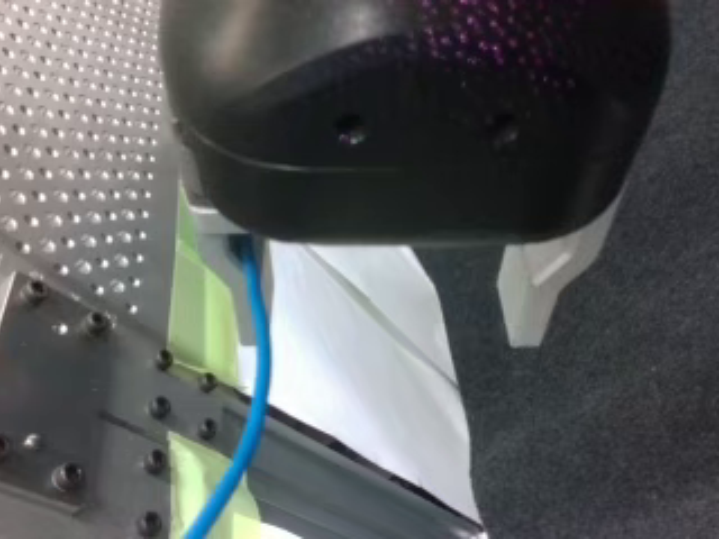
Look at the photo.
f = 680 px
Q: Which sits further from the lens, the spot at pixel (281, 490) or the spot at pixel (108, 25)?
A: the spot at pixel (108, 25)
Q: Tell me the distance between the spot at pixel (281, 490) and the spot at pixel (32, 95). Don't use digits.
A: two hundred sixty-six millimetres
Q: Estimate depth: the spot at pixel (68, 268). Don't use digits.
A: three hundred thirty millimetres
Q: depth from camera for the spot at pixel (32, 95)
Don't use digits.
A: three hundred ninety-one millimetres
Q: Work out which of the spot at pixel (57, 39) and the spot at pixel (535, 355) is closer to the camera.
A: the spot at pixel (57, 39)
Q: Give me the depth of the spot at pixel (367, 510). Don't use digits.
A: four hundred thirty-five millimetres
